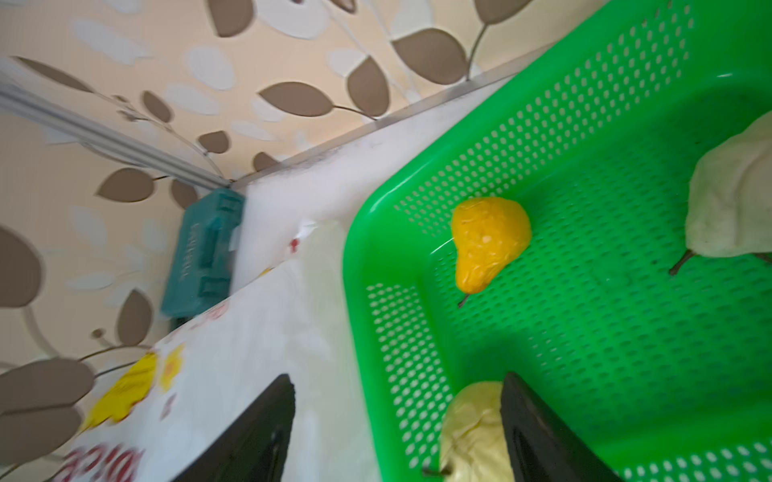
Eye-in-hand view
Question: How far is the orange-yellow pear seen at x=491, y=223 from where the picture was taken?
Answer: 22 centimetres.

Question: For the next grasp on the orange-yellow pear seen at x=491, y=223, shift left or shift right?
Answer: Right.

